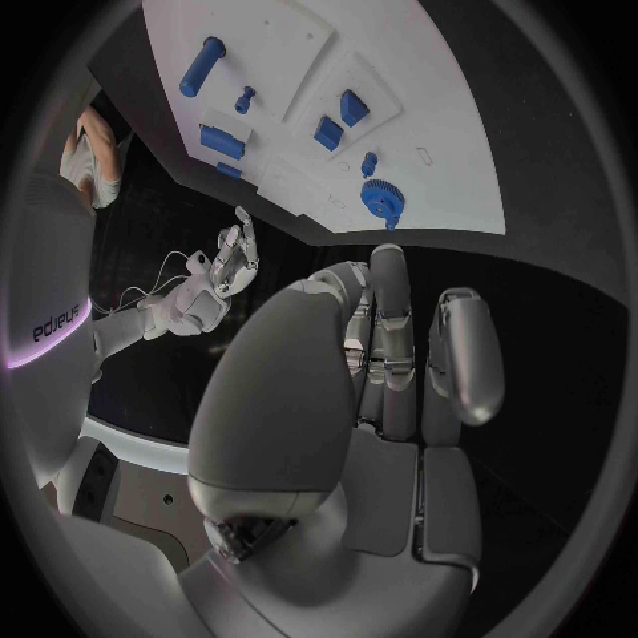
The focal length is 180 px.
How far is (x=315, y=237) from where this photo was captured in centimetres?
60.9

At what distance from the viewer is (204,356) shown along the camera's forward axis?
103.2 cm

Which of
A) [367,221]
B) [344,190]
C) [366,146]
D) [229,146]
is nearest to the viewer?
[366,146]

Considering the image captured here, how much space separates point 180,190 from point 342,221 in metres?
1.186

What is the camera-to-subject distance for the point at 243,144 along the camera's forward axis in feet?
0.583

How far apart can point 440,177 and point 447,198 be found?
0.030m

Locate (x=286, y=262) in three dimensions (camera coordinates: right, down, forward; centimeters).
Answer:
(-22.6, -30.8, 117.5)

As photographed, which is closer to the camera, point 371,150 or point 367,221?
point 371,150

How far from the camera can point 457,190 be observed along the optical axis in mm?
136

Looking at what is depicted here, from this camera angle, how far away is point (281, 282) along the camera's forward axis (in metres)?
1.185

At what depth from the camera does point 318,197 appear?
0.281 meters

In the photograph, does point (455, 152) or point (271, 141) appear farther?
point (271, 141)

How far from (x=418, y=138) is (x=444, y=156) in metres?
0.027

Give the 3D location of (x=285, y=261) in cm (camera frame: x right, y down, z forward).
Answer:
(-23.4, -31.4, 116.8)

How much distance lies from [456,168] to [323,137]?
0.125 m

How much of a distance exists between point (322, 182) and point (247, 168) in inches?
5.85

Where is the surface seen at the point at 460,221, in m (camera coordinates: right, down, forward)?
(0.177, -0.099, 0.172)

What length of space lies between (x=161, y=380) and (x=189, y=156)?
3.970 feet

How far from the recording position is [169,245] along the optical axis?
2.888 feet

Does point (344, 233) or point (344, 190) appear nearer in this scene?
point (344, 190)

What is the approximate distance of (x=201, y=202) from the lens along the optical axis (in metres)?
0.913

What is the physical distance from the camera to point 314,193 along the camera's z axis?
27.1cm

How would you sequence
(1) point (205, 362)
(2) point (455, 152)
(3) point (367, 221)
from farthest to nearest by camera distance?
(1) point (205, 362) > (3) point (367, 221) > (2) point (455, 152)
